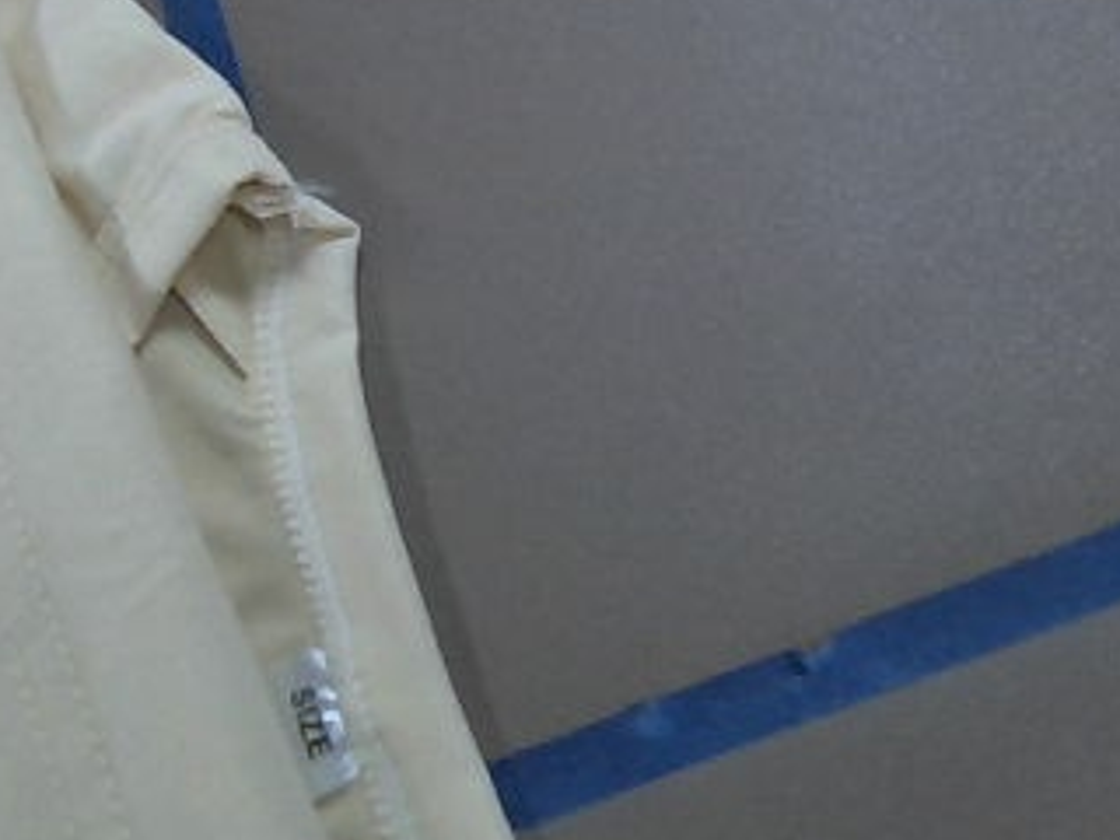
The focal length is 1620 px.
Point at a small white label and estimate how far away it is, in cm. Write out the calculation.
Position in the image: (302, 680)
Endpoints: (298, 656), (336, 790)
Size in pixels = sqrt((336 - 298)**2 + (790 - 656)**2) = 139 px
Actual size ~ 2.0 cm
Distance = focal length * actual size / size in pixels = 1620 * 2.0 / 139 = 23.3 cm
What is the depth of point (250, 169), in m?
0.25
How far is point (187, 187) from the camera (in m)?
0.25
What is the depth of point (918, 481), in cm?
22.1
